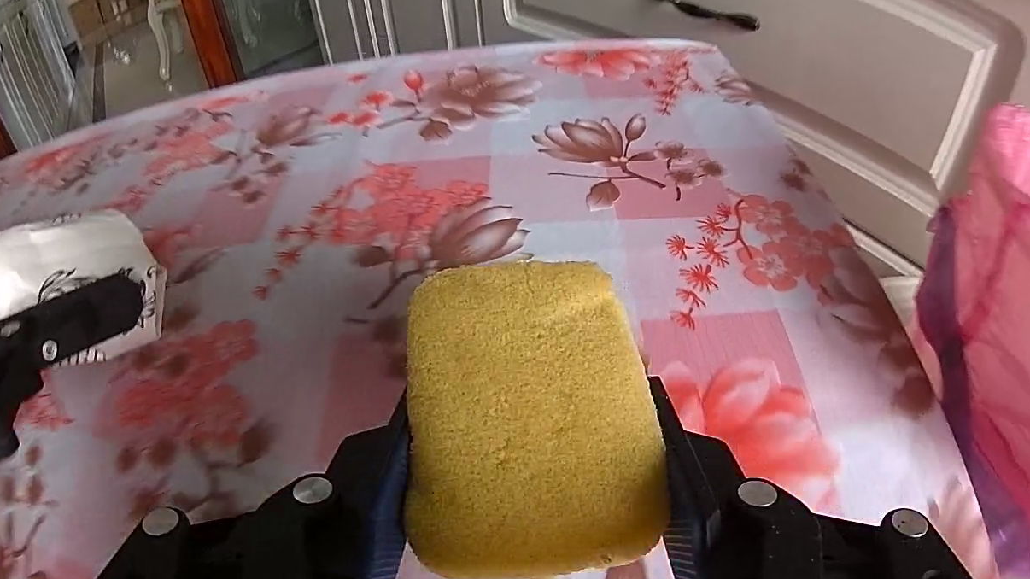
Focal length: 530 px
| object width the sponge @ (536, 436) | 4.7 cm |
